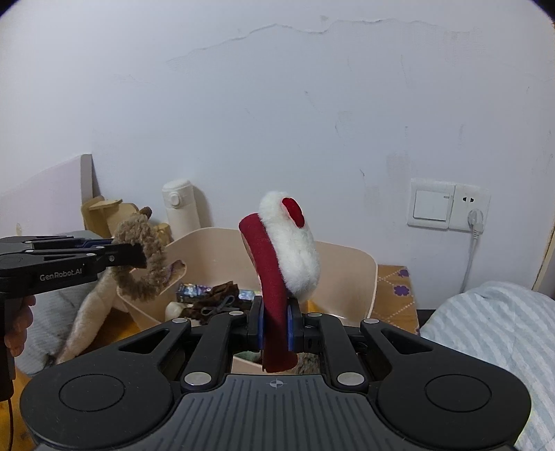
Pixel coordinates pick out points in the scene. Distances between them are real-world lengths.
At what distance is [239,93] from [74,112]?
1.823ft

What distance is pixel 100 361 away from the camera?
5.5cm

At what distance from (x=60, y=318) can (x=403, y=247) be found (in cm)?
61.0

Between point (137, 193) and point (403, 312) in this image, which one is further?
point (137, 193)

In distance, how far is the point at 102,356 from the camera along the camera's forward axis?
0.06 m

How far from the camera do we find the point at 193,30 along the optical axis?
1.186ft

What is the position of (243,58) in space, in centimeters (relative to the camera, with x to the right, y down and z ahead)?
(-6.0, -33.5, 37.7)

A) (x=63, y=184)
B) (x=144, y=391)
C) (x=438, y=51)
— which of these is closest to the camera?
(x=144, y=391)

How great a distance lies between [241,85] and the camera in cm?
40.4

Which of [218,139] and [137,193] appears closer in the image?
[218,139]

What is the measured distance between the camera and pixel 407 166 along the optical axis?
15.59 inches

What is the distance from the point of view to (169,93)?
0.44m

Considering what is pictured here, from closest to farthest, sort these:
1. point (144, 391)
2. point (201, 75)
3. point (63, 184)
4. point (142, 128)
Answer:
point (144, 391)
point (201, 75)
point (142, 128)
point (63, 184)

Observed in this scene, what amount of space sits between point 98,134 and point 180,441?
75.6 centimetres

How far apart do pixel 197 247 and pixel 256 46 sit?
37.4cm

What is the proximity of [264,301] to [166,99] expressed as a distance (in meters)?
0.52

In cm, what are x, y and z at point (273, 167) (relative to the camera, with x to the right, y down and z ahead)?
(-0.6, -14.2, 46.7)

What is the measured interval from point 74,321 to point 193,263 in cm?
22.8

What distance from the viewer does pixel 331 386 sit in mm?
55

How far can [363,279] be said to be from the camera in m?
0.32

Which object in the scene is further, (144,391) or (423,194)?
(423,194)

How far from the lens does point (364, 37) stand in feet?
1.01

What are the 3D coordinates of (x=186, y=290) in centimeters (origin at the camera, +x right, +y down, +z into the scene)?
(-13.9, 7.1, 37.5)
